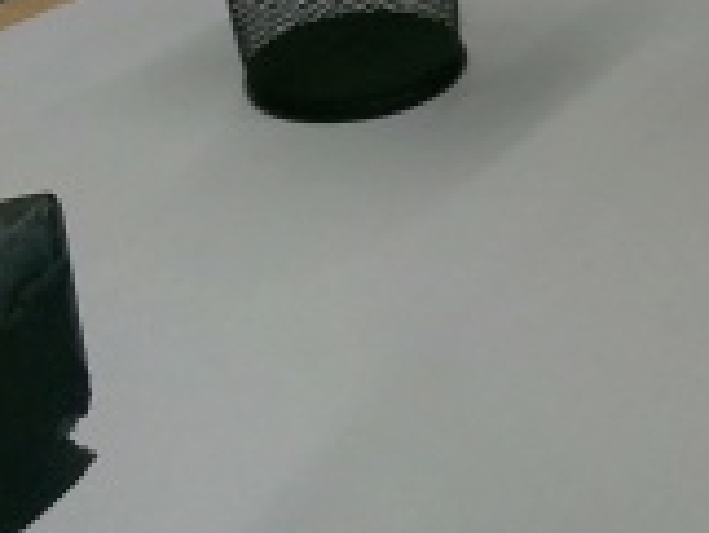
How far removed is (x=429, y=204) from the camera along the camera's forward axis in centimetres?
28.4

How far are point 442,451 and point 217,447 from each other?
5.0 centimetres

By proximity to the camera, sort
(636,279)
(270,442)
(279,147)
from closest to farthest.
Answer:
(270,442) < (636,279) < (279,147)

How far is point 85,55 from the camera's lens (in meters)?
0.425

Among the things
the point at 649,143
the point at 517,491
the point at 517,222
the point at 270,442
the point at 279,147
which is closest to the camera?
the point at 517,491

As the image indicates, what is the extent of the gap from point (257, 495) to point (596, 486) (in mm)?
70

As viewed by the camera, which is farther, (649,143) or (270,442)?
(649,143)

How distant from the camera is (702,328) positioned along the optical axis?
22.1 centimetres

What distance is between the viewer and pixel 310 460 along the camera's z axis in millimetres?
207

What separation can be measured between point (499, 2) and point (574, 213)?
0.169 m

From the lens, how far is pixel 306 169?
0.313 metres

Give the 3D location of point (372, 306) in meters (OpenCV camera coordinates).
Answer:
(0.005, 0.010, 0.248)

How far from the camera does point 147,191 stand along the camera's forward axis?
1.037 ft

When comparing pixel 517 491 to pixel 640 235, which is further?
pixel 640 235

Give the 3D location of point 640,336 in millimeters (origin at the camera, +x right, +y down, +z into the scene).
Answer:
(68, 17, 222)

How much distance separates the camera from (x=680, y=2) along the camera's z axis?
0.380 metres

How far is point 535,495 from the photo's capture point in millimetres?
189

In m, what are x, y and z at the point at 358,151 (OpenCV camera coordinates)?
(0.002, -0.038, 0.317)

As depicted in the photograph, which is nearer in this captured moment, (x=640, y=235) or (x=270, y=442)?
(x=270, y=442)

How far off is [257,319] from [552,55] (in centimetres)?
17.2

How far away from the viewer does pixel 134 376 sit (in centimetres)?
24.0

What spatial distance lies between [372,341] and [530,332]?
1.54 inches

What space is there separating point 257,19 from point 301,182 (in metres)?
0.063
